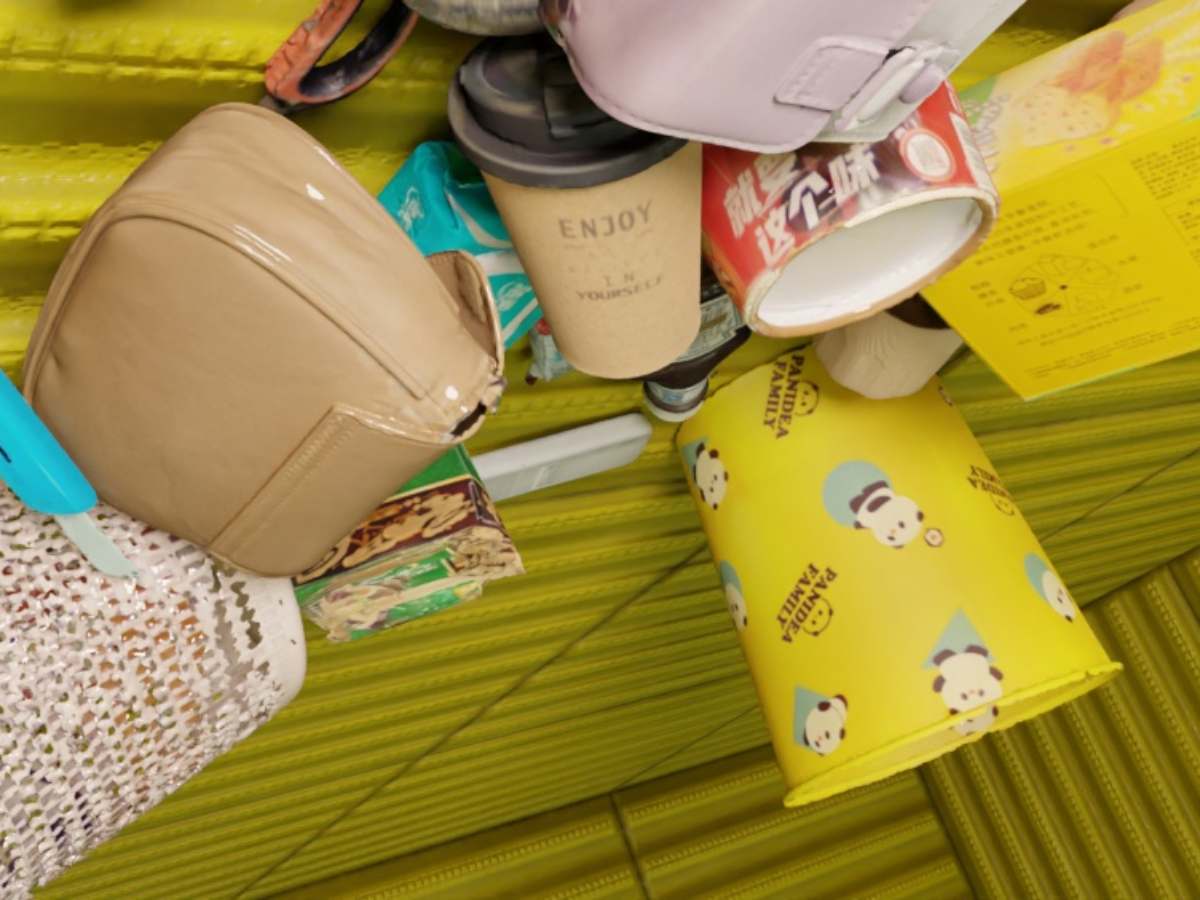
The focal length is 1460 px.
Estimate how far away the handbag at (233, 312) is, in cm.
54.1
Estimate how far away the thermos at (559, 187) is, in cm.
53.6
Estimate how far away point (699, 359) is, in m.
0.78
